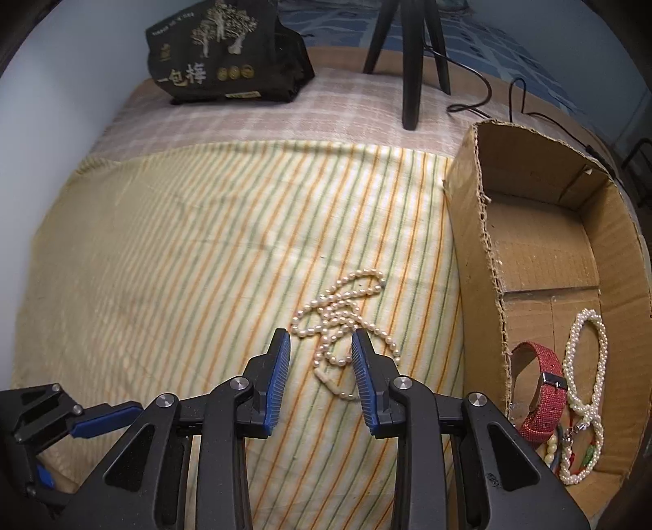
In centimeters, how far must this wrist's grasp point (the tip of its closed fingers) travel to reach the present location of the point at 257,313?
4.4

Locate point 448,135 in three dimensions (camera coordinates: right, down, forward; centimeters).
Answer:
(11.9, -12.7, 18.9)

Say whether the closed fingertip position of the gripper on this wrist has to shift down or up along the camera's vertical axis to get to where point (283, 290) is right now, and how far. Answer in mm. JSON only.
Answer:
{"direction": "up", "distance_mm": 25}

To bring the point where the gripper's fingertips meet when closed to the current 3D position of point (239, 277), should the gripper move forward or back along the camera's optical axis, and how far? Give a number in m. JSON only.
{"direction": "forward", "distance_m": 0.027}

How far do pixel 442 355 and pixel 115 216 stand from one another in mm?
314

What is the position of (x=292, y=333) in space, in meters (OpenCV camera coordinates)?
(-0.016, 0.036, 0.140)

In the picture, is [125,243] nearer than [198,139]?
Yes

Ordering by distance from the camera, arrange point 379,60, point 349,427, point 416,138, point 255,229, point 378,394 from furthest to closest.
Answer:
point 379,60 → point 416,138 → point 255,229 → point 349,427 → point 378,394

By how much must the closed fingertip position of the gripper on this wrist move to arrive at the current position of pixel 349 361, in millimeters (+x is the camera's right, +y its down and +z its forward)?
(14, 13, 1)

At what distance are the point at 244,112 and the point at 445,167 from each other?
213 mm

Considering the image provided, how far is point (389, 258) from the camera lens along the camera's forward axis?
150 mm

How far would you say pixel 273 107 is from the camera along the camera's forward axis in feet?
0.738

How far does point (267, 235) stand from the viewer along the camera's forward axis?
0.164m

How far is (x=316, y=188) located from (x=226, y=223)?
7.0 centimetres

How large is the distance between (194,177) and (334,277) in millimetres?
157

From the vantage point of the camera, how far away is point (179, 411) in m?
0.061

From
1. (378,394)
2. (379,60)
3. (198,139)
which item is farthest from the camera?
(379,60)

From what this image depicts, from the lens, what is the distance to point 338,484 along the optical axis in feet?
0.343

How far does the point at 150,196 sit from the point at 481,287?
0.268 metres

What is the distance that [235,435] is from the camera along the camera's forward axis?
5.5 cm

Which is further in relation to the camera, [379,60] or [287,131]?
[379,60]

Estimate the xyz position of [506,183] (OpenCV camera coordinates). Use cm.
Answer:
(13.7, -6.5, 13.9)

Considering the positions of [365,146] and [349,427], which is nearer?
[349,427]

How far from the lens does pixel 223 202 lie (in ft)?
0.588

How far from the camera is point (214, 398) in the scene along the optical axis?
68mm

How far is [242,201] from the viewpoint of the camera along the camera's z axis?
0.579ft

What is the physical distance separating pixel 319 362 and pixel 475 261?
0.096 m
